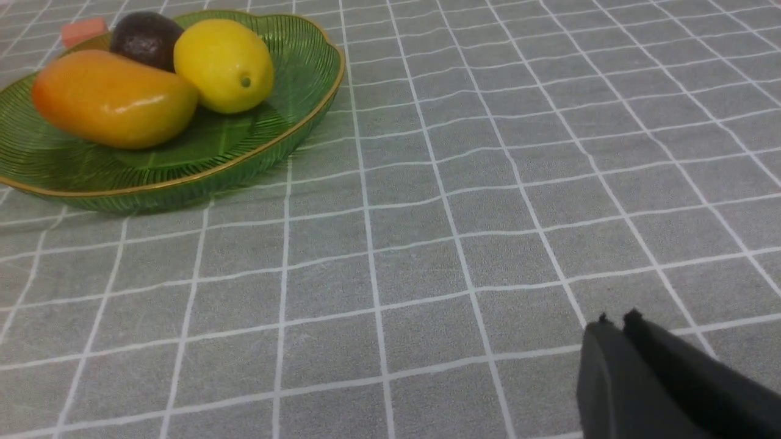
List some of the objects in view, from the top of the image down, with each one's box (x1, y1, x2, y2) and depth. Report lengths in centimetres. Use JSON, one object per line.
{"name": "green oval bowl", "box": [0, 10, 345, 214], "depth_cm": 38.5}
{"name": "dark purple avocado", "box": [109, 11, 184, 73], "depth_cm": 38.4}
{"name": "pink block", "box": [61, 17, 108, 48], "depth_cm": 47.0}
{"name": "yellow lemon", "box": [174, 19, 274, 114], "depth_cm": 37.2}
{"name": "orange mango", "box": [31, 49, 198, 149], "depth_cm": 34.7}

